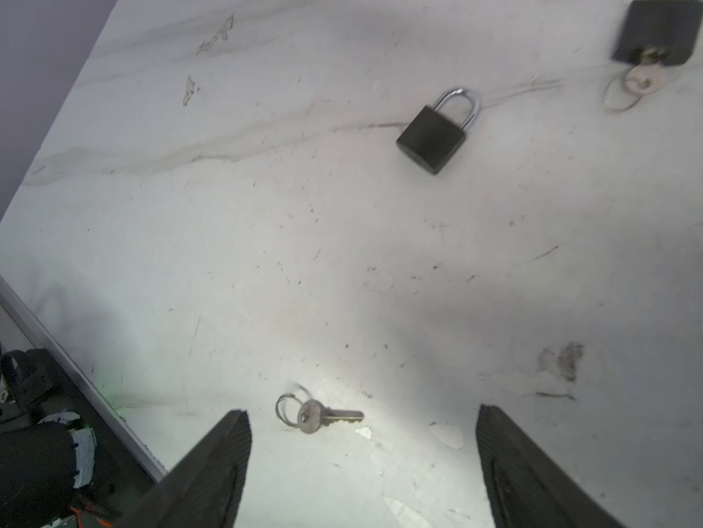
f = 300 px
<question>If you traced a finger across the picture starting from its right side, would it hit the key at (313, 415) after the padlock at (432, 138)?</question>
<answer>Yes</answer>
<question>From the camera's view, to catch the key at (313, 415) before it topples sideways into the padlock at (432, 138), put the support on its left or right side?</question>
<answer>Right</answer>
